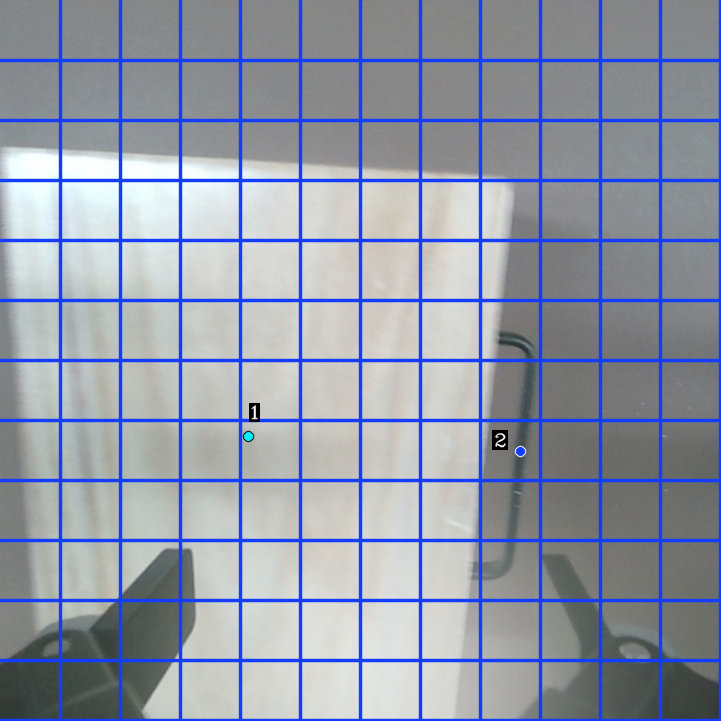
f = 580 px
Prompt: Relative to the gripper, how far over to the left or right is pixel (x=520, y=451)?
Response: 4.6 in to the right

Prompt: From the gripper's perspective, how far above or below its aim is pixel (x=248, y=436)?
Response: 0.4 in up

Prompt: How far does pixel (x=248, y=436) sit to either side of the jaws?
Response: 2.9 in to the left

